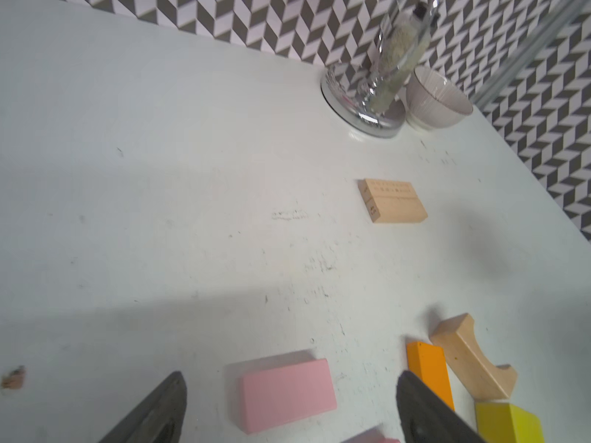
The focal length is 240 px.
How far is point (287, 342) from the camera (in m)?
0.187
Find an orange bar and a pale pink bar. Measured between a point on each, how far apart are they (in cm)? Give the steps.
Orange bar: pixel (426, 356), depth ≈ 20.4 cm
Pale pink bar: pixel (285, 394), depth ≈ 15.9 cm
Offset across the image ≈ 11.5 cm
Depth offset = 20.4 - 15.9 = 4.5 cm
Straight-line distance = sqrt(offset across the image^2 + depth offset^2) = sqrt(11.5^2 + 4.5^2) = 12.3 cm
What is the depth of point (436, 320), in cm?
24.5
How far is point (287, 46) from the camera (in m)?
0.423
